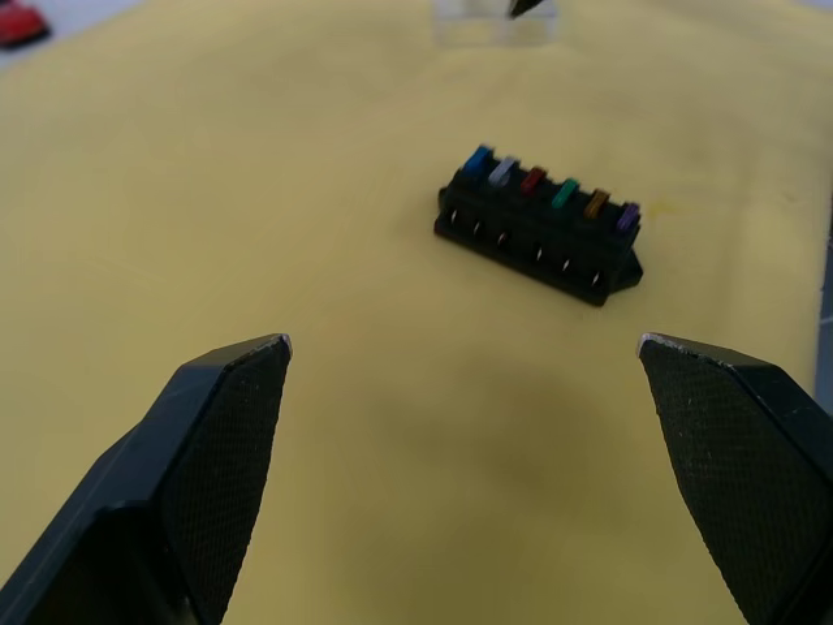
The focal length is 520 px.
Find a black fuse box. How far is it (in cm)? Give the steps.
Position in the image: (556, 233)
Edge pixels: (442, 187), (639, 263)
Span in pixels = sqrt((639 - 442)^2 + (263 - 187)^2) = 211 px
Physical span ≈ 10.4 cm
Distance = focal length * physical span / span in pixels = 520 * 10.4 / 211 = 25.6 cm
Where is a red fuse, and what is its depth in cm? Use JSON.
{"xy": [536, 175], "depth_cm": 24.8}
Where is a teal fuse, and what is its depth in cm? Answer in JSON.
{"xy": [570, 185], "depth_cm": 24.4}
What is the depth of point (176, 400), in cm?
6.8
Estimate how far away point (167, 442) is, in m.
0.061
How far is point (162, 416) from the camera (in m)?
0.065
